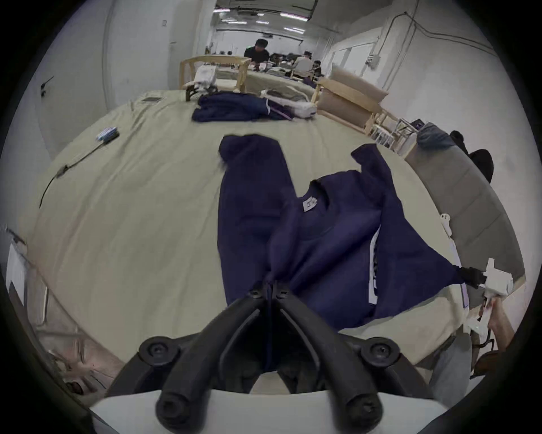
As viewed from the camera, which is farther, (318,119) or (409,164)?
(409,164)

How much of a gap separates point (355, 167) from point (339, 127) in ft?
1.460

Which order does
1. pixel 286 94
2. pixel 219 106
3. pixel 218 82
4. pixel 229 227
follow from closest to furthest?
pixel 229 227, pixel 219 106, pixel 286 94, pixel 218 82

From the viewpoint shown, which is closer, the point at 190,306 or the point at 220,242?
the point at 190,306

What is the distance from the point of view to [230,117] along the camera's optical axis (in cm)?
46.4

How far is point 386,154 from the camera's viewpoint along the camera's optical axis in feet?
2.494

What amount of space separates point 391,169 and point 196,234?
2.805ft

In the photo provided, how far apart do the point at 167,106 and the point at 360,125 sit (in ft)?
4.337

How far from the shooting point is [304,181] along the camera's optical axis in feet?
1.176

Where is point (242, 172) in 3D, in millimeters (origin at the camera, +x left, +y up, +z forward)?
(54, 82, 285)

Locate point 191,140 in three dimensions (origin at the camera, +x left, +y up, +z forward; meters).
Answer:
(0.213, 0.206, 0.362)

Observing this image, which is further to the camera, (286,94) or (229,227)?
(286,94)

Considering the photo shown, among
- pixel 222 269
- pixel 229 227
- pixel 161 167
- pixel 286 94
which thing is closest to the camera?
pixel 222 269

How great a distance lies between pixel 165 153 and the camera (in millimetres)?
314

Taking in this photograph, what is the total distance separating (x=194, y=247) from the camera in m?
0.215

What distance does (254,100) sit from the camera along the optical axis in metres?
0.482

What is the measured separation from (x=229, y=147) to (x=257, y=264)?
0.248 metres

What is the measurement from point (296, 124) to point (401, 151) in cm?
306.3

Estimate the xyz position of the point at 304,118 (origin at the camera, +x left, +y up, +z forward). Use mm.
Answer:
(-158, 471, 665)

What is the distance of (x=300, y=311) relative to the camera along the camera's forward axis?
0.244 ft

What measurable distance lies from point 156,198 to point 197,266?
6.00 inches

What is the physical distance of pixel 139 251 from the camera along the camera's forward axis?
0.184m

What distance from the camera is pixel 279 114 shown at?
569 mm
